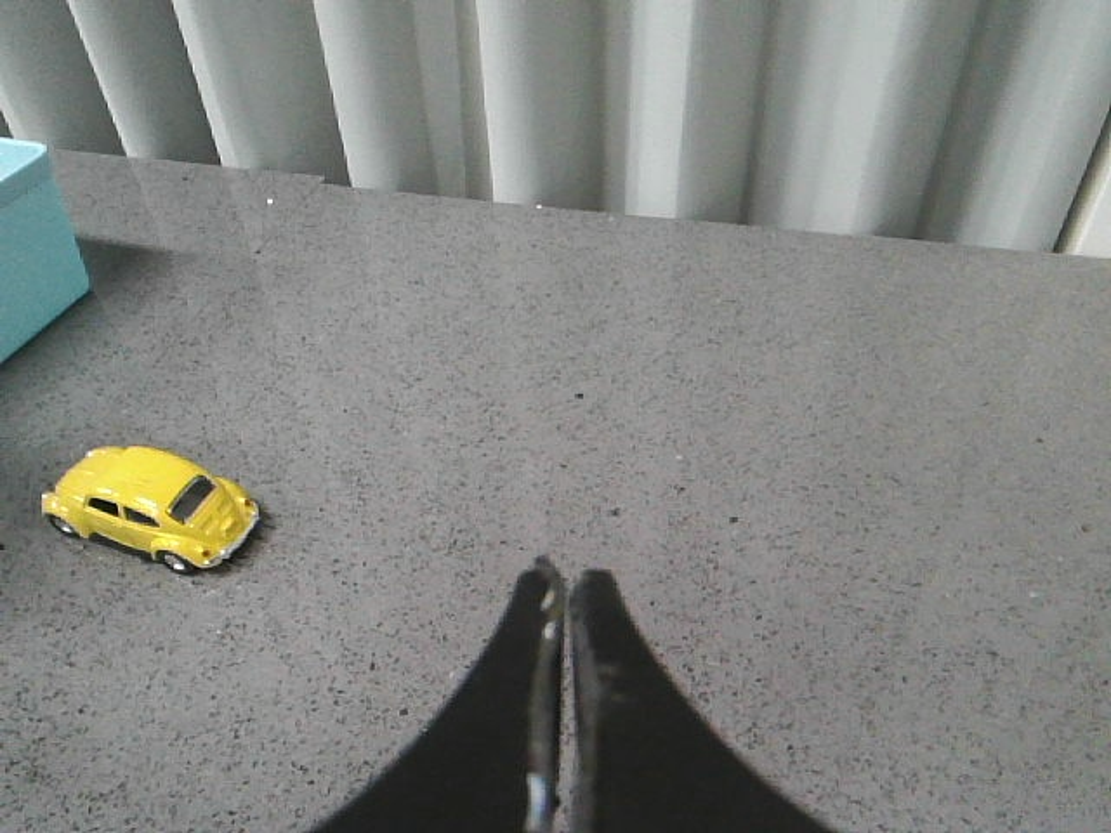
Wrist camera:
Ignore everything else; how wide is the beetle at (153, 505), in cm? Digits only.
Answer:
5.0
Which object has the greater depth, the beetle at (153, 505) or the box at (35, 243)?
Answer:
box
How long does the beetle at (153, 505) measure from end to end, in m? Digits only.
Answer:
0.098
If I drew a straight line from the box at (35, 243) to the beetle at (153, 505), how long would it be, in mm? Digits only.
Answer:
239
